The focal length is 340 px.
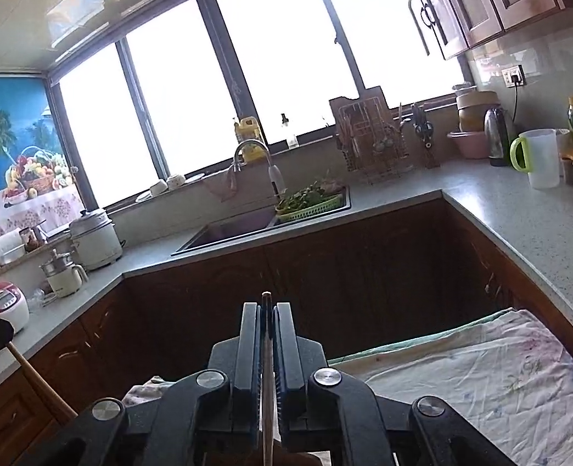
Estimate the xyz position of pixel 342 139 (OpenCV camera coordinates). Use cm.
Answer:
(26.3, -42.7, 150.7)

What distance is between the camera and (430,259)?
3.987 feet

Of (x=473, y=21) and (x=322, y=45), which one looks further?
(x=322, y=45)

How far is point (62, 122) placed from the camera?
2001 millimetres

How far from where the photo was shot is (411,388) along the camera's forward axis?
0.443 meters

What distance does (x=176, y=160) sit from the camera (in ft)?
6.785

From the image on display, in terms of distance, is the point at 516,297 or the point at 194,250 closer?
the point at 516,297

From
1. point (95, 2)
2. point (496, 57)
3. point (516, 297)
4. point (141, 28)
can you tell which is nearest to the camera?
point (516, 297)

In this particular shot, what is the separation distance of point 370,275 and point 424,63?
123.8 centimetres

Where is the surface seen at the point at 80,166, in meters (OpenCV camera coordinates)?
(-1.504, -0.485, 2.122)

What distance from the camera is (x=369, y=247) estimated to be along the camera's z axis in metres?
1.246

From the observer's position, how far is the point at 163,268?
1410mm

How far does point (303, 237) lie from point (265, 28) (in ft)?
4.270

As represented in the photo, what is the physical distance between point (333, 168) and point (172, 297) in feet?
3.283

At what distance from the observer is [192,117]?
77.11 inches

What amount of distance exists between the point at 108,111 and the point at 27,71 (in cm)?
77.5

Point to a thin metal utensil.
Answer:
[268, 452]

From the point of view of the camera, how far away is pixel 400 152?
1469 millimetres
